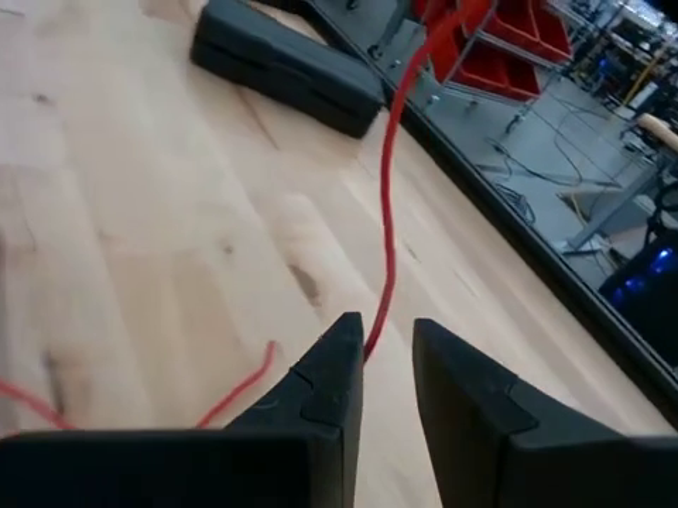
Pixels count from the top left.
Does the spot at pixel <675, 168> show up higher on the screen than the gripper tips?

Yes

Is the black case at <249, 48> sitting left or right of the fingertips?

Left

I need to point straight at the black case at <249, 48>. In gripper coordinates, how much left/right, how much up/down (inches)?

Left 3.4 inches, up 3.2 inches

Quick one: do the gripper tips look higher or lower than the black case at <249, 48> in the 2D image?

Lower

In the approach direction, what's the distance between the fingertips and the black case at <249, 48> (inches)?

11.2 inches

